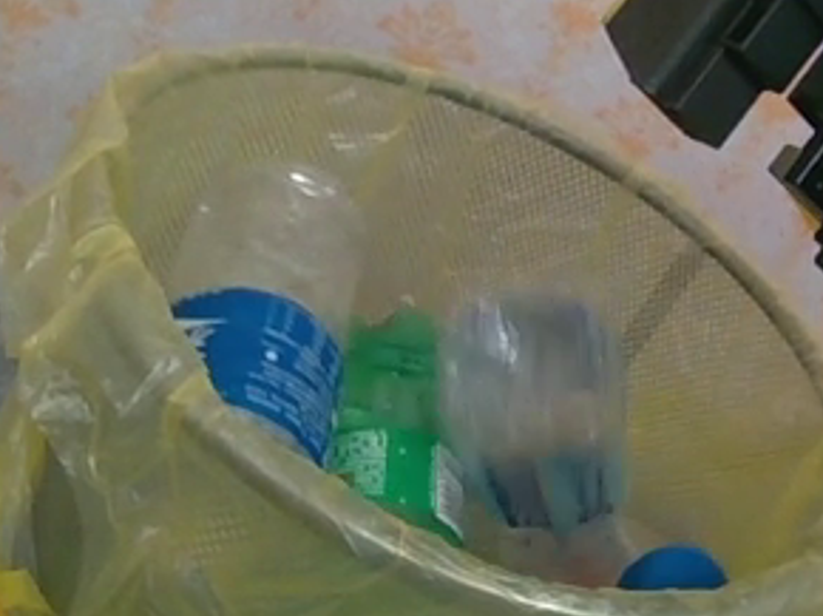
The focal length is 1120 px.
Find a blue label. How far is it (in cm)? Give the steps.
Pixel: (273, 359)
Endpoints: (185, 299), (337, 404)
Apparent size = √((337 - 185)² + (404 - 299)²) = 185 px
Actual size ≈ 5.7 cm
Distance from the camera = focal length · actual size / apparent size = 1120 · 5.7 / 185 = 34.5 cm
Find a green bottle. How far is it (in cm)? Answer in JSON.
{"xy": [393, 458], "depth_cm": 36.7}
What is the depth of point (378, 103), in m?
0.441
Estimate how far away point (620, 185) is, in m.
0.464
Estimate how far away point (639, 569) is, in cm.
32.5
